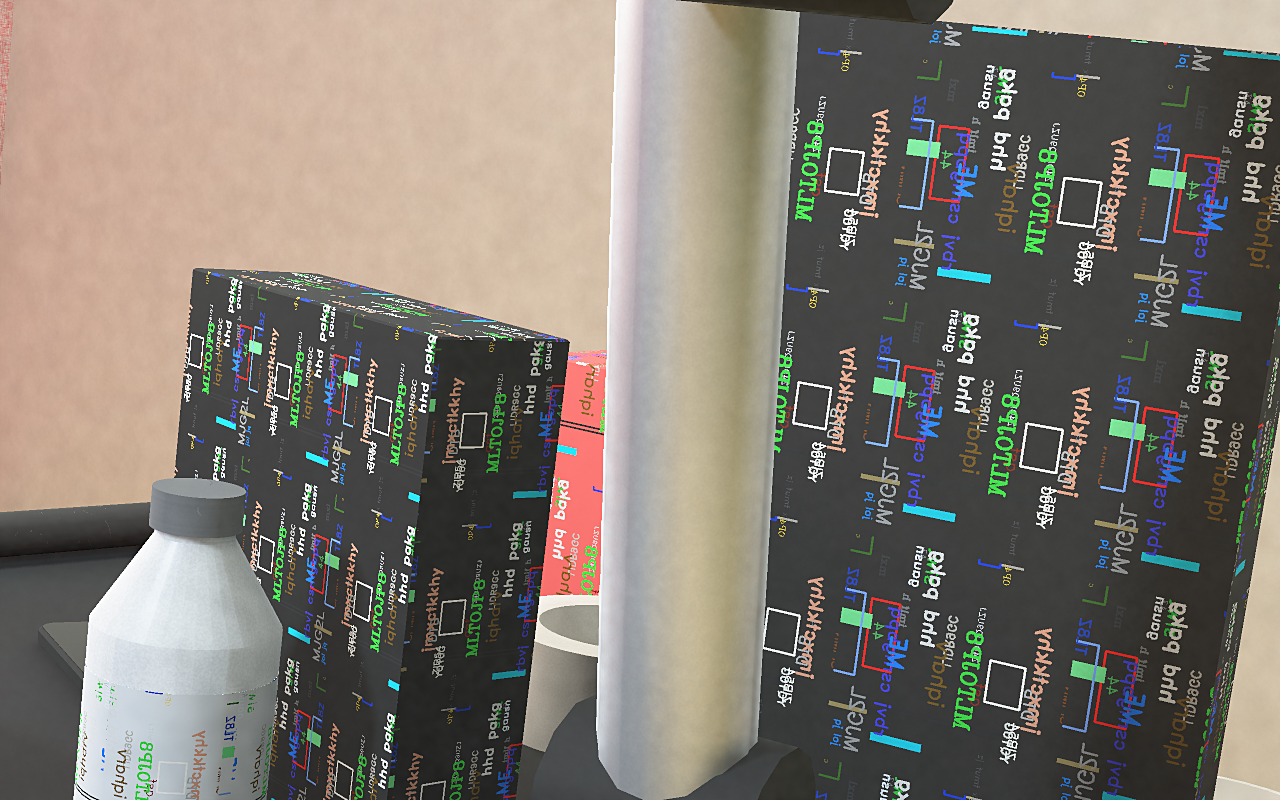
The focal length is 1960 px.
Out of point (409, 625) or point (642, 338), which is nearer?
point (642, 338)

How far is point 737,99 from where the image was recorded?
1.511ft

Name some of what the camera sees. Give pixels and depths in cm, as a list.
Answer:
- bottle [181, 661]: 61.4 cm

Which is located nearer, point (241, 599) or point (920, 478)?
point (241, 599)

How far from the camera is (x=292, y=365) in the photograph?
0.703 m

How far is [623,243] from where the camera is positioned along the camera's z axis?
1.579 ft

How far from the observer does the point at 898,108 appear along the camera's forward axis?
670 mm

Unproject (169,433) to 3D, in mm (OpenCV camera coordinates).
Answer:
(-998, 71, 4154)

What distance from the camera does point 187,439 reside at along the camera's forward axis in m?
0.761

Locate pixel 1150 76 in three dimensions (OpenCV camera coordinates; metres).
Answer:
(0.165, -0.105, 0.633)

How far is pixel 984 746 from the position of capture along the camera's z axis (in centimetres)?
67.4

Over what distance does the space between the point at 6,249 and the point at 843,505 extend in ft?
13.174

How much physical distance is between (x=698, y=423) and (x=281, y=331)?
0.880ft

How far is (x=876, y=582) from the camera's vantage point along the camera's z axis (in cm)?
68.7

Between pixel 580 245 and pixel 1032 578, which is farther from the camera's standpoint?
pixel 580 245

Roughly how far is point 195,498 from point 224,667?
0.054m

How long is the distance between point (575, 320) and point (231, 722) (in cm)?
296.3

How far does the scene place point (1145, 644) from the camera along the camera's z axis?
64.8 centimetres
